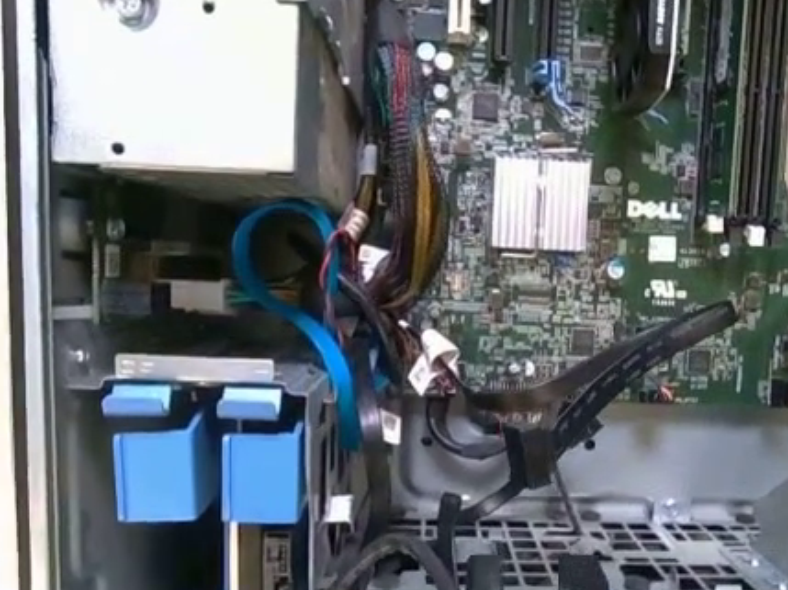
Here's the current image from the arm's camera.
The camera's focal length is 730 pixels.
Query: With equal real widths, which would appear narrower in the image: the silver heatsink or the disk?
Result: the silver heatsink
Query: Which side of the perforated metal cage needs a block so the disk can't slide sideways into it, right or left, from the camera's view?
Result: left
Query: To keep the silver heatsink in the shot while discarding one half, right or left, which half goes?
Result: left
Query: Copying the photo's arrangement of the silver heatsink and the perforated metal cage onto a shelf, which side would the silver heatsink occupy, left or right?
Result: left
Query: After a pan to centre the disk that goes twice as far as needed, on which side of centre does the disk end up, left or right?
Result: right
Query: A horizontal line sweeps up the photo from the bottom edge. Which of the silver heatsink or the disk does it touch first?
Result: the disk
